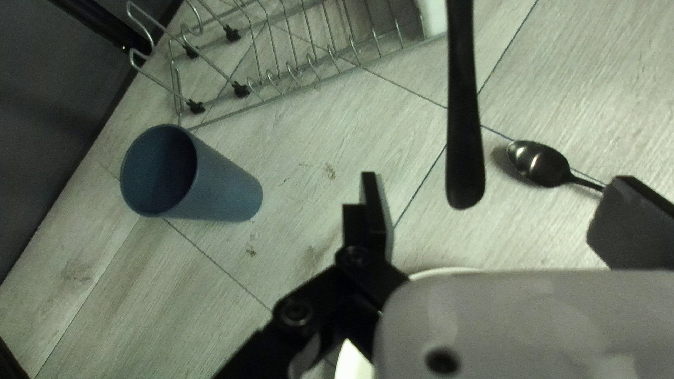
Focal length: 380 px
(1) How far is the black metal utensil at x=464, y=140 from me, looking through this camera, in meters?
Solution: Approx. 0.170 meters.
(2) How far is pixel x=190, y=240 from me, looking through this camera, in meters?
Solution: Approx. 0.499 meters.
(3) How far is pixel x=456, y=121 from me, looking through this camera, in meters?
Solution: Approx. 0.165 meters.
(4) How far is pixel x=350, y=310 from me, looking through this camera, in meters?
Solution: Approx. 0.103 meters.
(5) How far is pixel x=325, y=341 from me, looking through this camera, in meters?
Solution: Approx. 0.103 meters.
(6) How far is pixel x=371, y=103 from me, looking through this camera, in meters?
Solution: Approx. 0.461 meters.
